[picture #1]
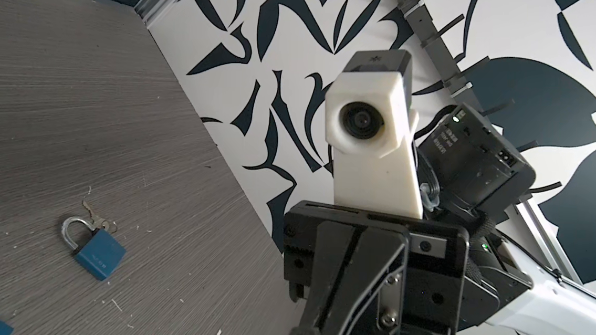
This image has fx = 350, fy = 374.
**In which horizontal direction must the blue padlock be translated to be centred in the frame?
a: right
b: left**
a

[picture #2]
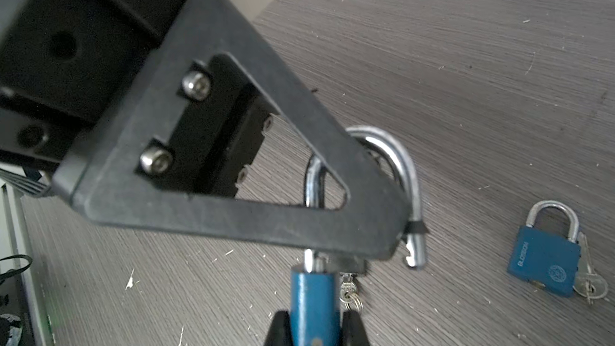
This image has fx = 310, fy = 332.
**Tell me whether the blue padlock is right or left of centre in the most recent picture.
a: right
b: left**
a

